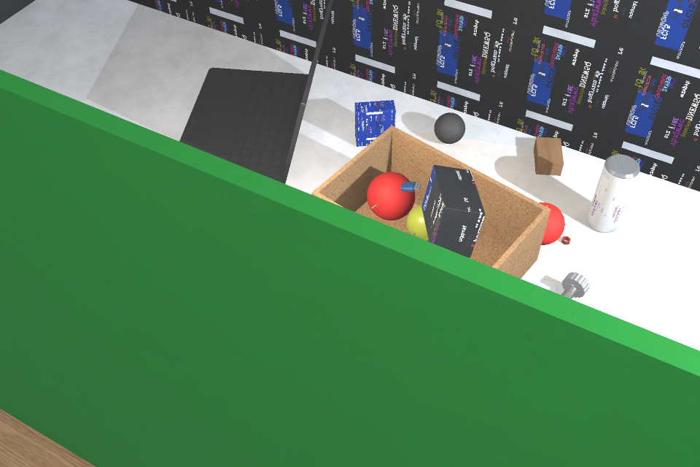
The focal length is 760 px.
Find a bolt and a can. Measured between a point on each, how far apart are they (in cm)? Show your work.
Bolt: pixel (574, 285), depth ≈ 116.0 cm
Can: pixel (612, 193), depth ≈ 119.1 cm
Gap in the image plane ≈ 15.8 cm
Depth gap = 119.1 - 116.0 = 3.1 cm
Total distance = sqrt(gap in the image plane^2 + depth gap^2) = sqrt(15.8^2 + 3.1^2) = 16.1 cm
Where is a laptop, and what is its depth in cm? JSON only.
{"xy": [252, 115], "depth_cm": 145.2}
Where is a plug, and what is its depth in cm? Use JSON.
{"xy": [410, 186], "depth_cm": 121.4}
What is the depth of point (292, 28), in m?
1.943
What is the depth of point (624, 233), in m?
1.262
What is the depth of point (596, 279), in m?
1.201
